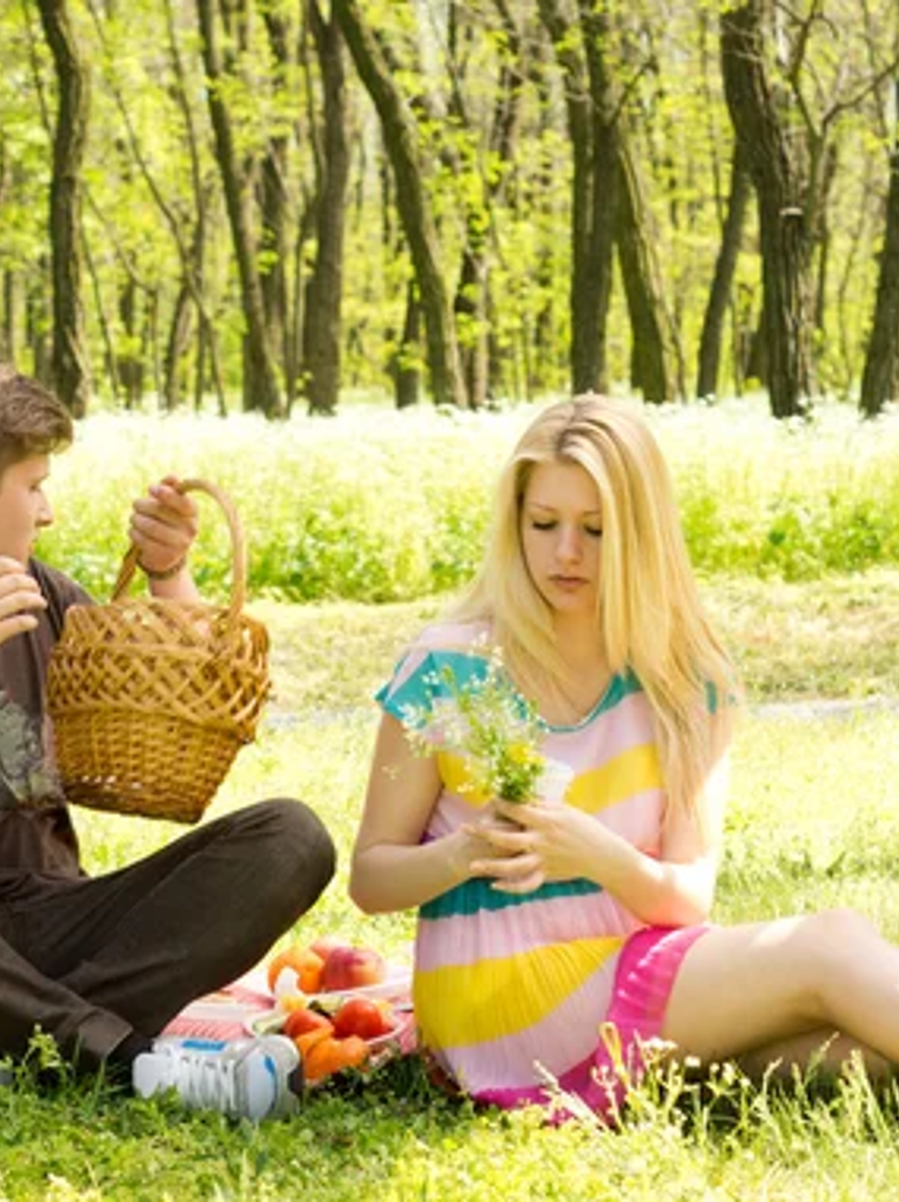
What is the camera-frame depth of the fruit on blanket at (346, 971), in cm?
498.4
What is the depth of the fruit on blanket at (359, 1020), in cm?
452.7
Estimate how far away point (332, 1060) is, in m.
4.336
